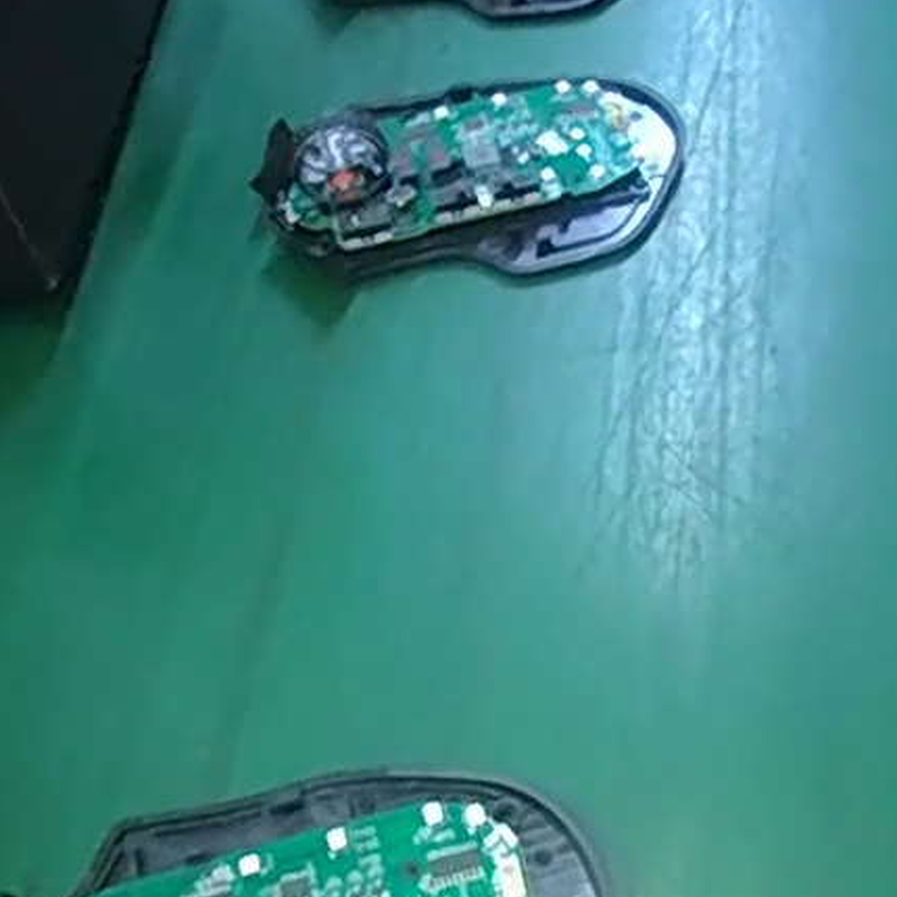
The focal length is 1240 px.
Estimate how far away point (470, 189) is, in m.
0.337
